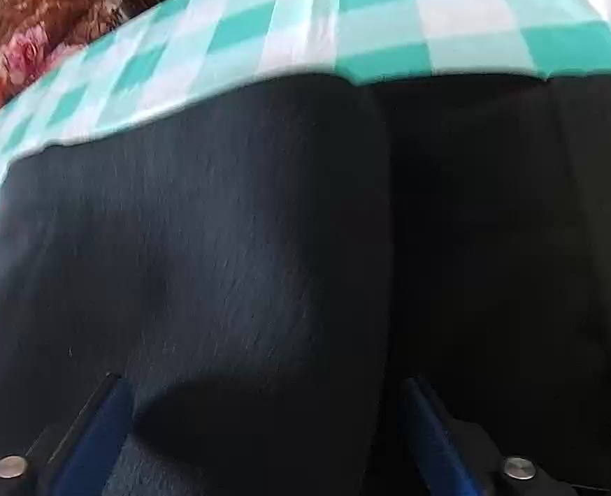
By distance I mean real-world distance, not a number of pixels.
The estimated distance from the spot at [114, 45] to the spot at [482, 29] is 407 mm.
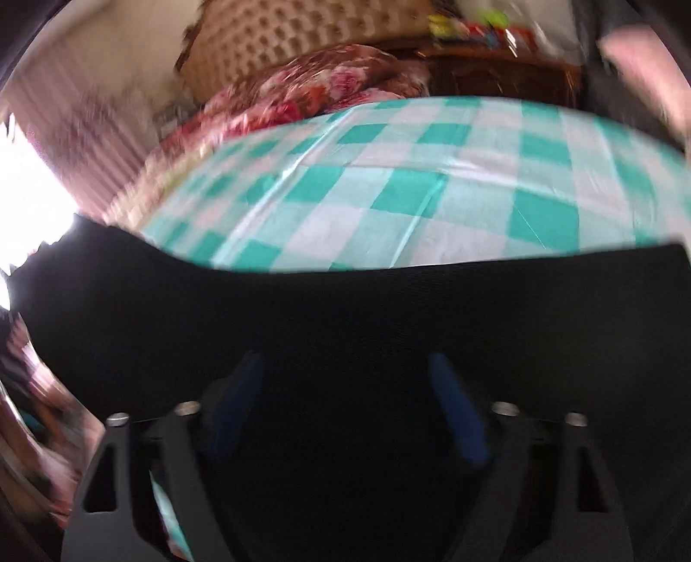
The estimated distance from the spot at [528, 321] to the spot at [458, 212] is 110 mm.
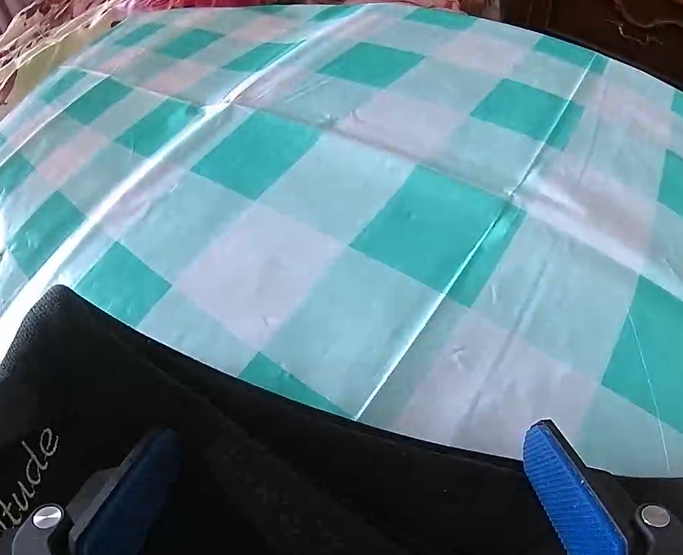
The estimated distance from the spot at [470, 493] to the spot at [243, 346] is 99 mm.
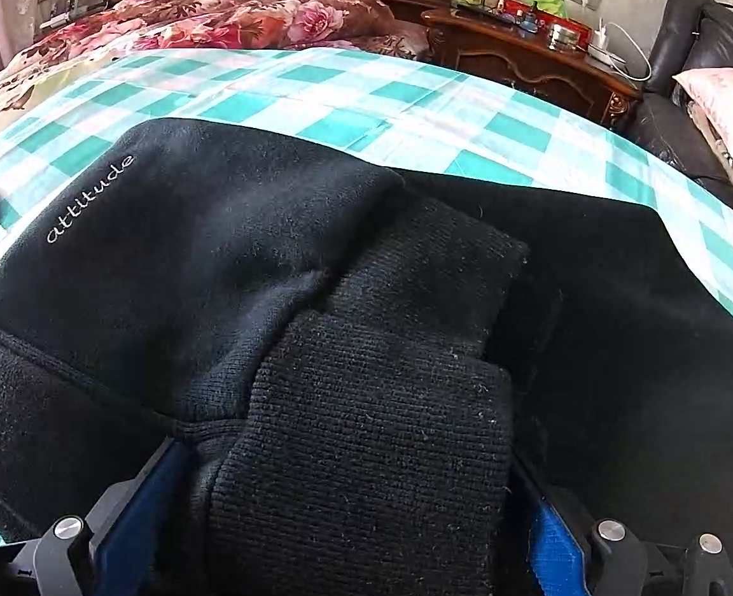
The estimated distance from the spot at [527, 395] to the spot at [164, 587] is 137 mm.
